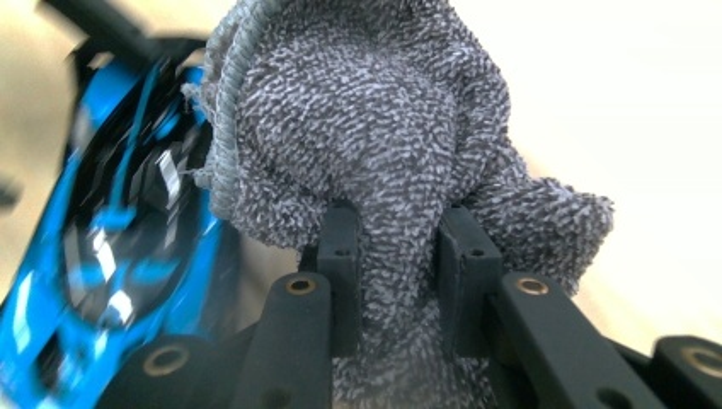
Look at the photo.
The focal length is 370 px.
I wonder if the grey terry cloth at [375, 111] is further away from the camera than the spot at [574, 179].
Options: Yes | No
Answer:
No
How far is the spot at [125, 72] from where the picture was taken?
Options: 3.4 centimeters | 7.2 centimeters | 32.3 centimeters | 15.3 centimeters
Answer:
15.3 centimeters
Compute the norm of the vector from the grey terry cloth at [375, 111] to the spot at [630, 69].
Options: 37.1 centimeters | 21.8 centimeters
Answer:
21.8 centimeters
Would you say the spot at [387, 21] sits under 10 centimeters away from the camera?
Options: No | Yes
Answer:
Yes
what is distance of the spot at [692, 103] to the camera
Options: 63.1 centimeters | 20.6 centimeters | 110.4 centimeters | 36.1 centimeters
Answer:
20.6 centimeters
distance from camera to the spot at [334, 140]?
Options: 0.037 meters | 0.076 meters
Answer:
0.076 meters
